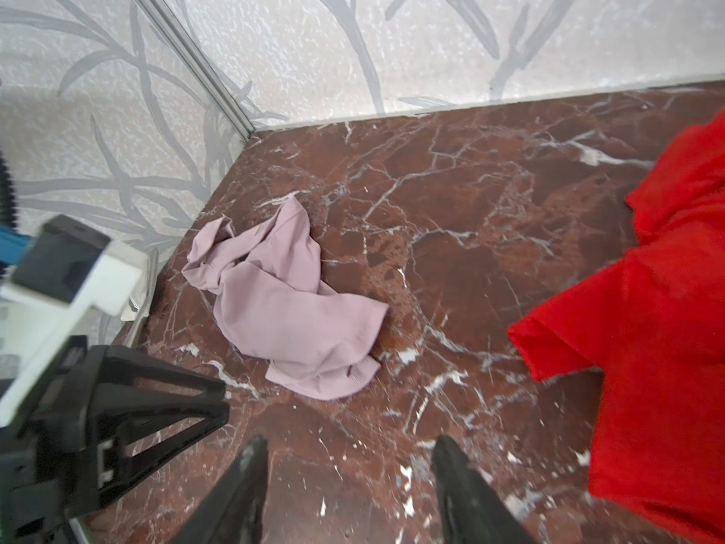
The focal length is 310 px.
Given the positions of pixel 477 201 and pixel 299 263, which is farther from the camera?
pixel 299 263

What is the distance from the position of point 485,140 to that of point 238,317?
0.403 metres

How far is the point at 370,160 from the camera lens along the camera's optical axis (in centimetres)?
51.3

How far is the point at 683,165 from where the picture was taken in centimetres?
22.7

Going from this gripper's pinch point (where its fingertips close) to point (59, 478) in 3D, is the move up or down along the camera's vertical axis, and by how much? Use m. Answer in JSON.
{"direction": "down", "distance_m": 0.040}

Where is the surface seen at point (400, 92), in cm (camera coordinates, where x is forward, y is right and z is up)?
(55.0, 6.5, 29.7)

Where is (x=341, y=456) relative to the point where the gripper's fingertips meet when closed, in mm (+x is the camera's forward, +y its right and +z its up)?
(211, -15, -122)

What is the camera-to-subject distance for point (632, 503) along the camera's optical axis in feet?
0.685

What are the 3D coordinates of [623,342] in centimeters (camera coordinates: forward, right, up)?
(22.3, 18.1, -4.6)

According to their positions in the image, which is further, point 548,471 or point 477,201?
point 477,201

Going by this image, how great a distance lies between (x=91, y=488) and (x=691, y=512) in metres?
0.350

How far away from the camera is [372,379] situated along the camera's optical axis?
0.333m

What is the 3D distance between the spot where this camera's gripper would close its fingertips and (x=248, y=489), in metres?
0.030

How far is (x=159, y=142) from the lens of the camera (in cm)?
64.1

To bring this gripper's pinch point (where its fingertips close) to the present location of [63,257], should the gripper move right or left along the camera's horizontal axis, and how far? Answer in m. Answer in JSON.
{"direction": "left", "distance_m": 0.137}

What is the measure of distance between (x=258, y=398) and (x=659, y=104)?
0.562m

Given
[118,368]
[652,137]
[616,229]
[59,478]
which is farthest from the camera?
[652,137]

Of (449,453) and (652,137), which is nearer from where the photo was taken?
(449,453)

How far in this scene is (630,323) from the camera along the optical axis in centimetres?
22.3

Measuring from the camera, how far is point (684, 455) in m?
0.201

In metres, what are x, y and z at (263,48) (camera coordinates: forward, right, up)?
(0.584, -0.193, 0.404)

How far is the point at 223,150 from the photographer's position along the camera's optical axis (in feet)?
2.506

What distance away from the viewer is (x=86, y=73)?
525 mm

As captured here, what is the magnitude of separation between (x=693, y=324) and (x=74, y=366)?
14.64 inches

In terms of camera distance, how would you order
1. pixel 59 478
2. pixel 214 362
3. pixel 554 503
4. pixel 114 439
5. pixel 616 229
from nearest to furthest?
pixel 59 478 → pixel 114 439 → pixel 554 503 → pixel 616 229 → pixel 214 362

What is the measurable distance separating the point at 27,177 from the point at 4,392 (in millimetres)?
547

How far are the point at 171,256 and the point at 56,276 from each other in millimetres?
541
